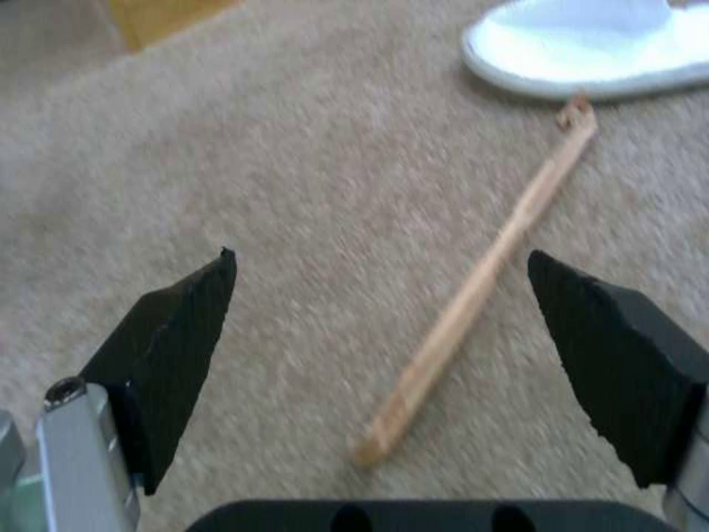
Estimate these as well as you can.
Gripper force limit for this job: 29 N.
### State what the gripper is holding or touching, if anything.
The gripper isn't holding anything.

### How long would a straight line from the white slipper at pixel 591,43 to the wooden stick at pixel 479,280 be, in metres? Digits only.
0.220

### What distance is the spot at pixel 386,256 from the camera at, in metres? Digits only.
0.234

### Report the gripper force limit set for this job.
29 N

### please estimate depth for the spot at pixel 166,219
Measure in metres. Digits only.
0.291

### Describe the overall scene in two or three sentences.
A gripper with two black fingers is open above a beige carpet. A long, thin wooden stick lies diagonally on the carpet, with its far end near a white shoe or slipper. A yellowish-brown object is partly visible in the top left corner.

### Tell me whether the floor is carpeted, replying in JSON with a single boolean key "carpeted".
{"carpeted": true}

